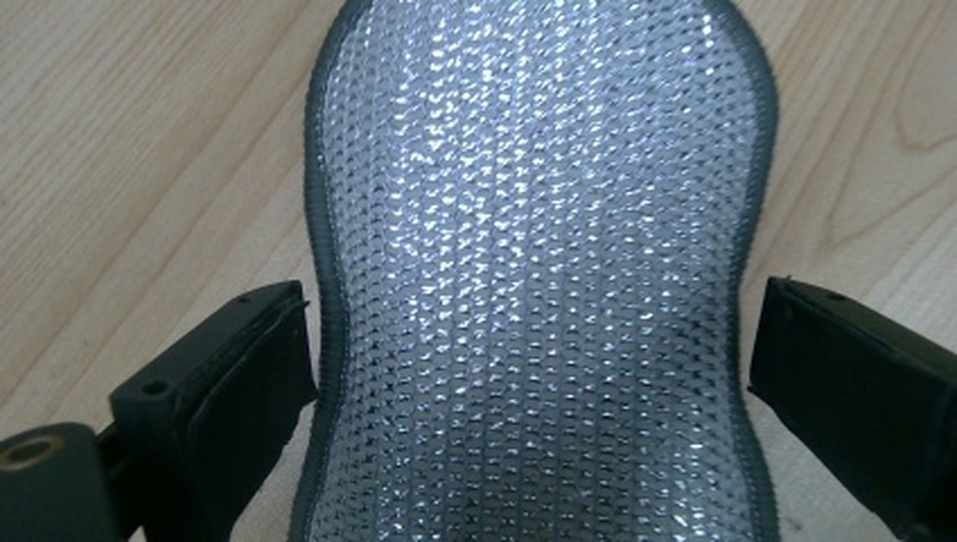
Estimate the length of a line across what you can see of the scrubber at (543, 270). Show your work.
Real span ≈ 8.7 cm
Edges: (317, 270), (741, 270)
Span in pixels = 741 - 317 = 424 px
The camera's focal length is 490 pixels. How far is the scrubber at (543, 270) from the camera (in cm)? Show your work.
Distance = focal length * real span / span in pixels = 490 * 8.7 / 424 = 10.1 cm
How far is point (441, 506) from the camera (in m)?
0.093
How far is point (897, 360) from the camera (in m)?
0.064
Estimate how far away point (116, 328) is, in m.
0.118
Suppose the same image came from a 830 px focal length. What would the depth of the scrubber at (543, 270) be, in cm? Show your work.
Distance = focal length * real span / span in pixels = 830 * 8.7 / 424 = 17.0 cm
